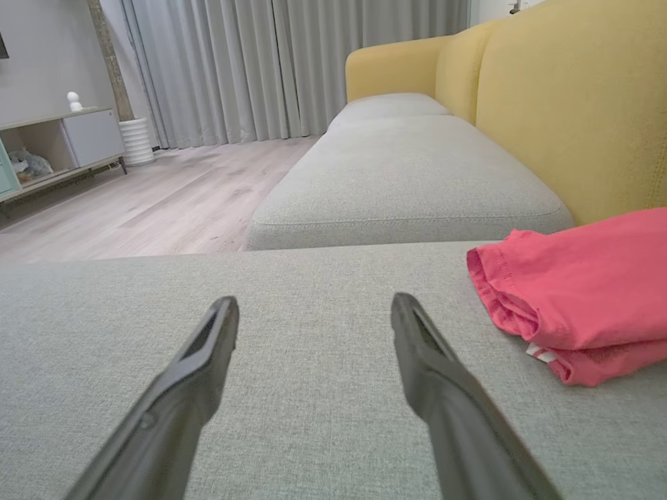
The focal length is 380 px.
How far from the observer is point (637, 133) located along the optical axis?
1.690 feet

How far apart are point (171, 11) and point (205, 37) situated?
1.177ft

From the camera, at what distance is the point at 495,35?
128.1 cm

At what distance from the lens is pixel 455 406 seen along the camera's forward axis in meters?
0.072

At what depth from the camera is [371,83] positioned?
2.699 m

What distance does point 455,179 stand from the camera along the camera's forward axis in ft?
2.240

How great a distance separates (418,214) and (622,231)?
1.130 ft

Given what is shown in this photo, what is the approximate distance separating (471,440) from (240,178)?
2.412 metres

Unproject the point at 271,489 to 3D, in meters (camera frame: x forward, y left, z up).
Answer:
(0.174, 0.030, -0.116)

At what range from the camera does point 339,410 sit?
21.1cm

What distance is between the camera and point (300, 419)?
0.680 ft

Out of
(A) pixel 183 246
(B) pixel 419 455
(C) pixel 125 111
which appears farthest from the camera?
(C) pixel 125 111

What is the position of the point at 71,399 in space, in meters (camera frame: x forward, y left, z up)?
(0.233, 0.174, -0.099)

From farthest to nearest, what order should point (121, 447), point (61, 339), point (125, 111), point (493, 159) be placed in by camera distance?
point (125, 111) > point (493, 159) > point (61, 339) > point (121, 447)

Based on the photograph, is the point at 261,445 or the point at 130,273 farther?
the point at 130,273

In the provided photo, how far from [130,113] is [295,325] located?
3454 millimetres

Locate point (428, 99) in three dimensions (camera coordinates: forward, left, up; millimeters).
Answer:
(2099, -503, 795)

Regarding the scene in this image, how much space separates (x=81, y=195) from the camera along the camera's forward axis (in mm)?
2373

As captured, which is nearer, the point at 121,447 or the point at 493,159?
the point at 121,447

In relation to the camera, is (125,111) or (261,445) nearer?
(261,445)

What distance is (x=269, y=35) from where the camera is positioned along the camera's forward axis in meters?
3.324

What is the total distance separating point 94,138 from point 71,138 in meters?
0.188

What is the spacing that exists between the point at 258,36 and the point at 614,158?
341.7cm
